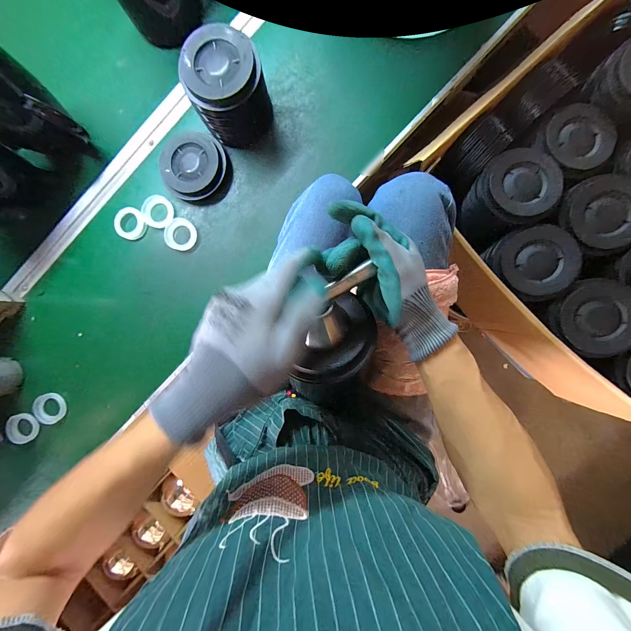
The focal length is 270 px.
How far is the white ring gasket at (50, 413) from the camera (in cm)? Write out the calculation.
Endpoints: (31, 408), (67, 408)
Physical span ≈ 7.1 cm
Apparent span = 67 - 31 = 36 px
Depth = focal length × physical span / apparent span = 270 × 7.1 / 36 = 53.2 cm
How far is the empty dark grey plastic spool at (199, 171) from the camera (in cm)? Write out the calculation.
Endpoints: (159, 167), (231, 167)
Physical span ≈ 13.1 cm
Apparent span = 231 - 159 = 72 px
Depth = focal length × physical span / apparent span = 270 × 13.1 / 72 = 49.1 cm
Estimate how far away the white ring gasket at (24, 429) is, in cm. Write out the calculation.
Endpoints: (4, 429), (40, 429)
Physical span ≈ 7.1 cm
Apparent span = 40 - 4 = 36 px
Depth = focal length × physical span / apparent span = 270 × 7.1 / 36 = 53.2 cm
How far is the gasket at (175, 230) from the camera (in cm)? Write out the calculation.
Endpoints: (180, 217), (180, 251)
Physical span ≈ 6.5 cm
Apparent span = 251 - 217 = 34 px
Depth = focal length × physical span / apparent span = 270 × 6.5 / 34 = 51.6 cm
